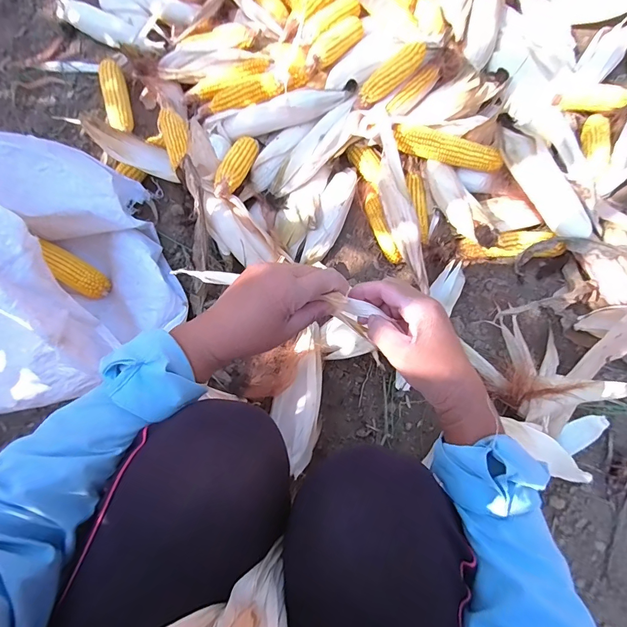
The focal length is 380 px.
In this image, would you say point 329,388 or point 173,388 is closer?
point 173,388

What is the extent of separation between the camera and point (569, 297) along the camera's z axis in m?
0.605

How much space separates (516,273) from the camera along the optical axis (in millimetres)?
716

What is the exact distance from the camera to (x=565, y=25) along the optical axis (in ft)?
2.718

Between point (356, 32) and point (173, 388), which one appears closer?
point (173, 388)

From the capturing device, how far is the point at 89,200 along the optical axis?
23.73 inches

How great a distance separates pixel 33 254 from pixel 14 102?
0.570 m

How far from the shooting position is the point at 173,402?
0.294 m

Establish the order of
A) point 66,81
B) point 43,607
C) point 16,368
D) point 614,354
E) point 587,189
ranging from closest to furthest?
point 43,607
point 16,368
point 614,354
point 587,189
point 66,81

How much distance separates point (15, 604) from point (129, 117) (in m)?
0.786

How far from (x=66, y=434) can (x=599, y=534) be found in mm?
777

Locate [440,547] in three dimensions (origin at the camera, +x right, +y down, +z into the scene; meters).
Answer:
(0.088, 0.161, 0.261)

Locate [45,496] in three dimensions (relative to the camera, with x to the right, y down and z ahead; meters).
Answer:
(-0.182, 0.124, 0.257)

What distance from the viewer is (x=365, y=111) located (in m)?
0.666

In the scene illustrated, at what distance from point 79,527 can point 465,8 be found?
101.9cm

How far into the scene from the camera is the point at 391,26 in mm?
727

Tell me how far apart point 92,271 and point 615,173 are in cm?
97.9

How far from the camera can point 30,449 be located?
0.277m

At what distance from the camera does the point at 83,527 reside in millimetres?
278

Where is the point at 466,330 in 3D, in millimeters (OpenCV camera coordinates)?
(281, 31, 692)

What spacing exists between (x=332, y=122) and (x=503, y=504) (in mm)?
631

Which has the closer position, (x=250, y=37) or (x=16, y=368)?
(x=16, y=368)

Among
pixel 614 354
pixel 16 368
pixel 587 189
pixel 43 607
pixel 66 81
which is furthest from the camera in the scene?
pixel 66 81
